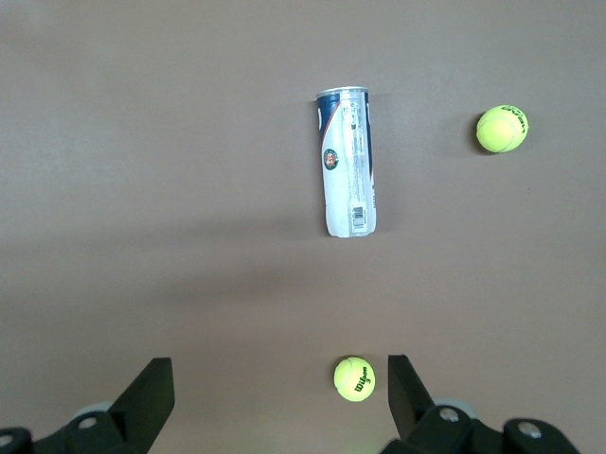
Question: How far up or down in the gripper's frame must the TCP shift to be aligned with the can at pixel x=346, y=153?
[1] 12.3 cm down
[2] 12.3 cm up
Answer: [2]

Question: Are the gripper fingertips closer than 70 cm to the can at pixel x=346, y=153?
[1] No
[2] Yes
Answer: [2]

